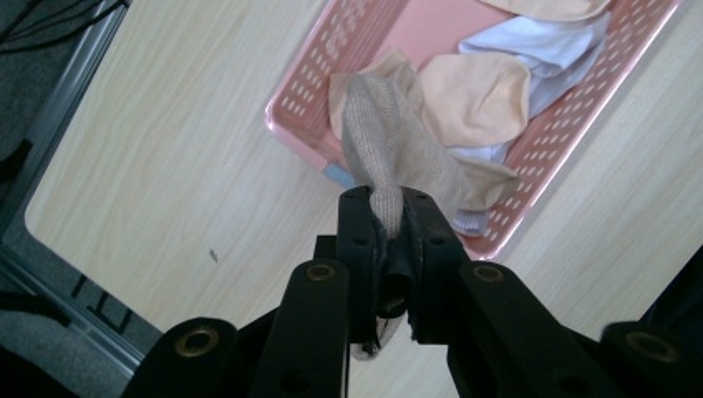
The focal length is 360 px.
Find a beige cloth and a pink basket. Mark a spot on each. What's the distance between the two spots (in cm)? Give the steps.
Beige cloth: at (475, 85), depth ≈ 31.1 cm
Pink basket: at (362, 27), depth ≈ 34.0 cm
Offset in the image plane ≈ 11.6 cm
Depth offset = 34.0 − 31.1 = 2.9 cm
Distance = √(offset in the image plane² + depth offset²) = √(11.6² + 2.9²) = 12.0 cm
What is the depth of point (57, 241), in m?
0.415
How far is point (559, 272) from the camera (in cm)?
34.3
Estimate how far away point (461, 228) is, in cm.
30.3
